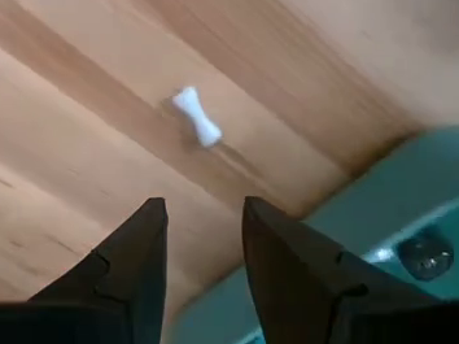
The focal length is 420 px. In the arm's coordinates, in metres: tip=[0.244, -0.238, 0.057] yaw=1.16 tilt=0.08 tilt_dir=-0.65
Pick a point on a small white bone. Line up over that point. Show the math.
Small white bone: pixel (186, 99)
Spot straight below the gripper: (200, 120)
Gap right in the image ≈ -0.006 m
Gap up in the image ≈ 0.009 m
Image right, in the arm's axes = (cos(yaw), sin(yaw)) = (cos(1.16), sin(1.16)) = (0.399, 0.917)
Image up, in the arm's axes = (-sin(yaw), cos(yaw)) = (-0.917, 0.399)
Move = gap right · image right + gap up · image up = -0.006 · (0.399, 0.917) + 0.009 · (-0.917, 0.399) = (-0.011, -0.002) m
New position = tip + move = (0.244, -0.238) + (-0.011, -0.002) = (0.233, -0.240) m
Distance to move = √((-0.011)² + (-0.002)²) = 0.011 m
Already lined up (within 0.02 m)? 0.011 < 0.02, so yes
